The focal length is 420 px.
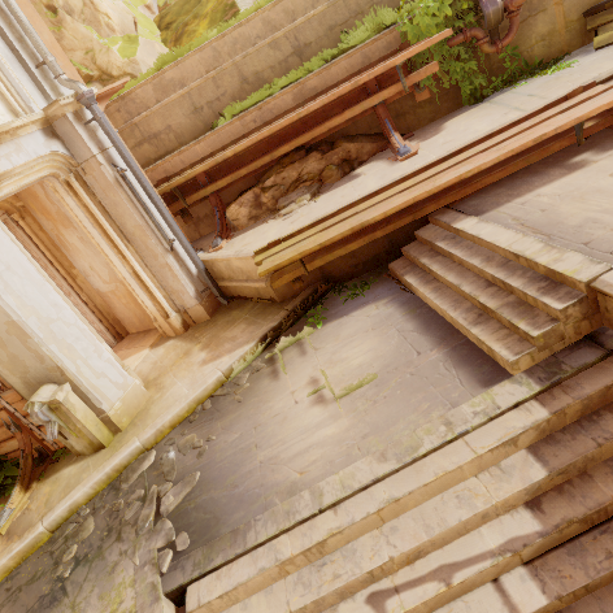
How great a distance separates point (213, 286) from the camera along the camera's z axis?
818 centimetres

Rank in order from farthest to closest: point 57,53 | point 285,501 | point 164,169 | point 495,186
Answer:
point 164,169, point 57,53, point 495,186, point 285,501

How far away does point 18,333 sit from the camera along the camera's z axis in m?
5.49

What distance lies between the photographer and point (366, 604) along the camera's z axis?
3639mm

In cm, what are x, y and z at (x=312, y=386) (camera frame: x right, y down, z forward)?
(6, 103, 551)

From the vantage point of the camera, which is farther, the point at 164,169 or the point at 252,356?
the point at 164,169

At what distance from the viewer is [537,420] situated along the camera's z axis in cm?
383

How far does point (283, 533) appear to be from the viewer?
13.3 ft

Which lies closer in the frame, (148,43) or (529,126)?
(529,126)

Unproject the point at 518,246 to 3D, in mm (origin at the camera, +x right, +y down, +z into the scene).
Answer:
(2413, -705, 4853)

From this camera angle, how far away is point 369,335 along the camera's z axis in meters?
5.82

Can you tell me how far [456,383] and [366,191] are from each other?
12.0 feet

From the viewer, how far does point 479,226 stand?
559 cm

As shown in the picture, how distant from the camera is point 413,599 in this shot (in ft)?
11.5

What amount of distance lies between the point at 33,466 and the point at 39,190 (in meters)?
5.00

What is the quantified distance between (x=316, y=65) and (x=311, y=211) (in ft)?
11.4

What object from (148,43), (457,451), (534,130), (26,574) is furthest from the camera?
(148,43)

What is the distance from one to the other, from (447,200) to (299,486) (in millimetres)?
4538

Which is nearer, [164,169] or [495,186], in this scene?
[495,186]

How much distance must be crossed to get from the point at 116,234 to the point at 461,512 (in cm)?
676

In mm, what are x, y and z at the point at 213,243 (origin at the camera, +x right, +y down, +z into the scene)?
(-1920, -1309, 8369)

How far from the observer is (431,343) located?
16.8ft

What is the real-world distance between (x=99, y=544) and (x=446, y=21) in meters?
9.74
